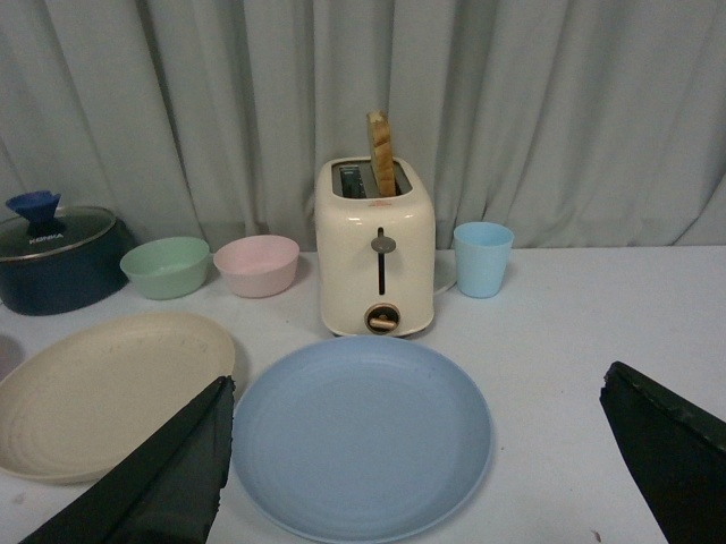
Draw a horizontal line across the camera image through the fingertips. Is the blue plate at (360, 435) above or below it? below
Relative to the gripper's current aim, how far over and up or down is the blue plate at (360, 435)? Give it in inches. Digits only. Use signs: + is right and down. (-0.5, 10.1)
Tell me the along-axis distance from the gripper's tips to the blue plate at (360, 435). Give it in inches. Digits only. 8.0
